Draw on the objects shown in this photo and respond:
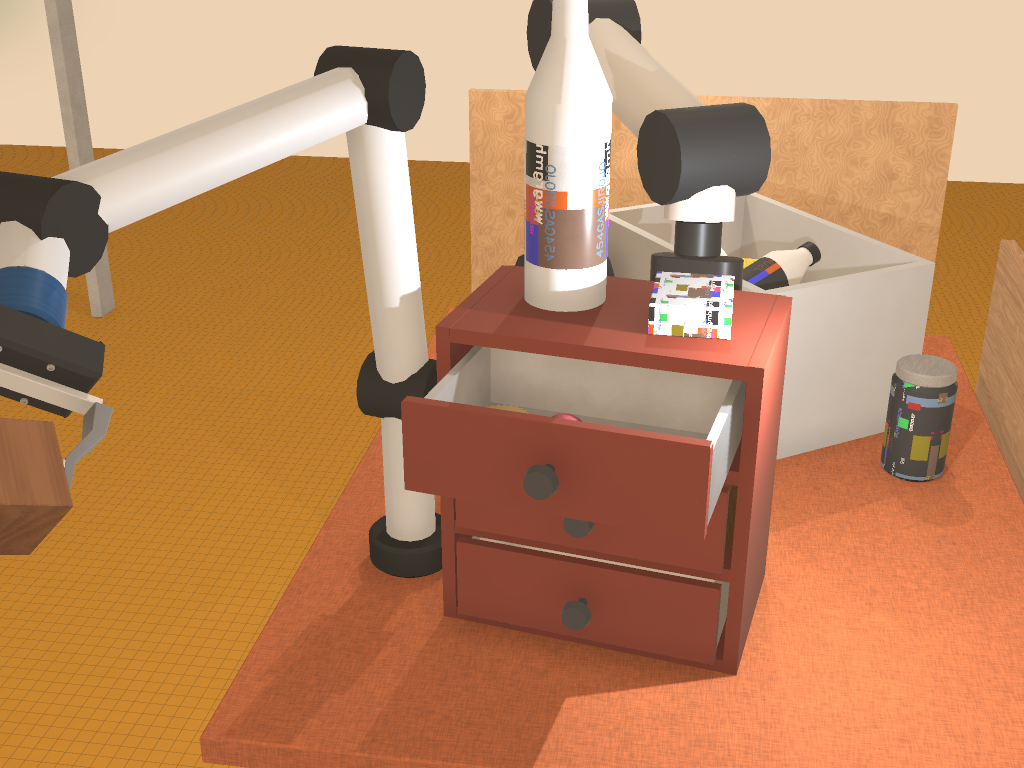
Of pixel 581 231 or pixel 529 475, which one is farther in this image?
pixel 581 231

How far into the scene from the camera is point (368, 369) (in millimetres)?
1193

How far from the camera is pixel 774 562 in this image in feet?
4.204

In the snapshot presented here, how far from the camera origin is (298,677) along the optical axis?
1.107 meters

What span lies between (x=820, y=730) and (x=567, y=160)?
1.748ft

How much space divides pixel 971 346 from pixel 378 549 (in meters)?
3.204

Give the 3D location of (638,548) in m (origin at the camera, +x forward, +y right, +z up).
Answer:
(1.076, 0.112, -0.145)

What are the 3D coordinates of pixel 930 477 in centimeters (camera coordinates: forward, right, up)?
(143.2, 49.1, -11.0)

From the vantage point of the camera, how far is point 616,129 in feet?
6.752

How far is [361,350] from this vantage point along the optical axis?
155.95 inches

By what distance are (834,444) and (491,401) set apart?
1.879 feet

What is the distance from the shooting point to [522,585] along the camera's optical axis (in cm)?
113.4

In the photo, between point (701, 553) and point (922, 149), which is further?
point (922, 149)

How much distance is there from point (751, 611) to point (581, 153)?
466 millimetres

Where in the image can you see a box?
(691, 305)

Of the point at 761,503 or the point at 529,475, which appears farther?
the point at 761,503

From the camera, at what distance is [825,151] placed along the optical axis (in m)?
2.018

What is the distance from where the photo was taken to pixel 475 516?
1121mm
